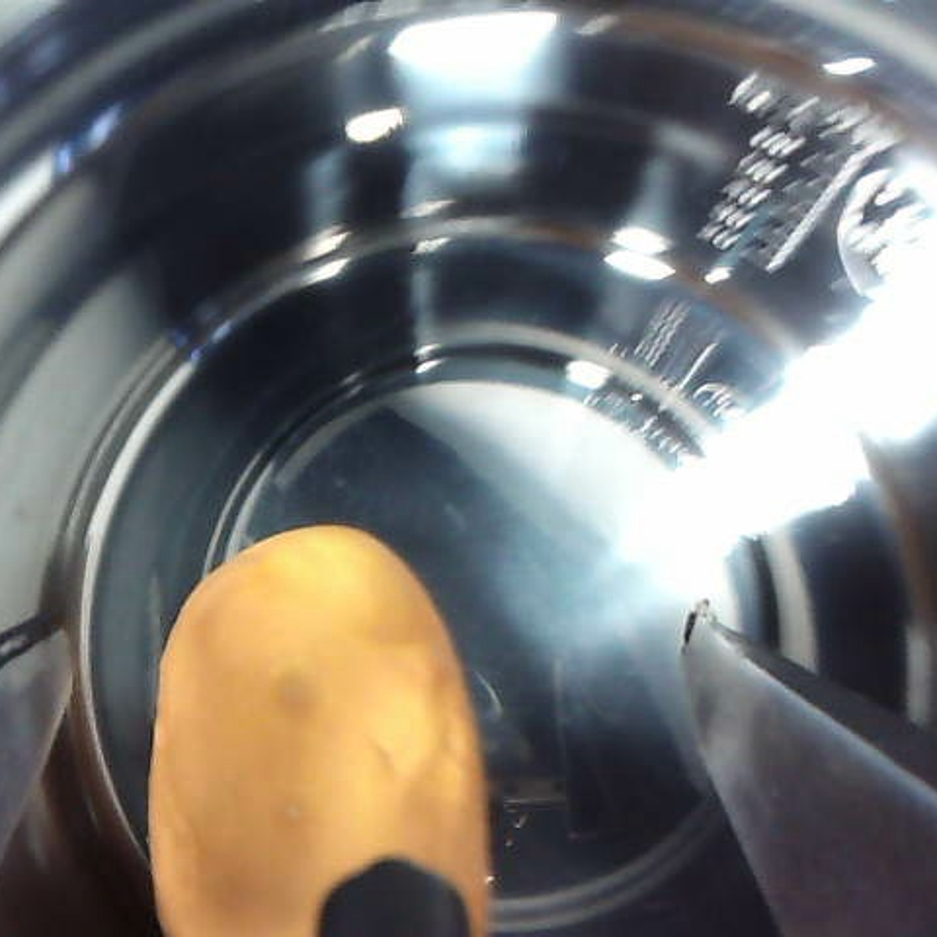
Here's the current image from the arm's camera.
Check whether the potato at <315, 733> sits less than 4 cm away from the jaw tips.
yes

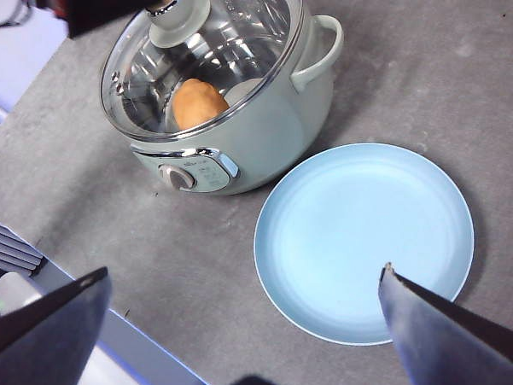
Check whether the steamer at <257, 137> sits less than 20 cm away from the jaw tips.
no

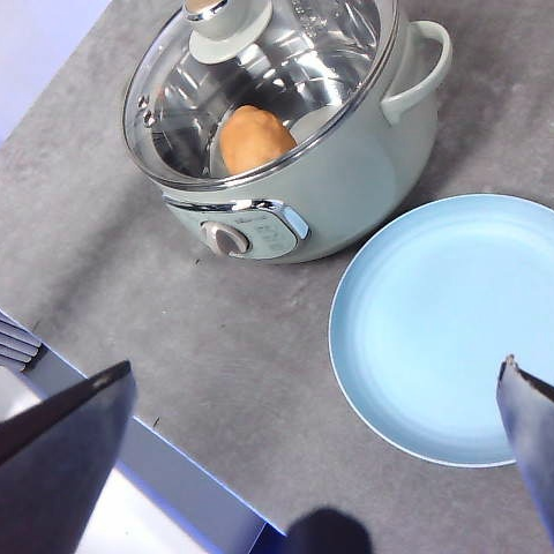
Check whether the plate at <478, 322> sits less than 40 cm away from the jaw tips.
yes

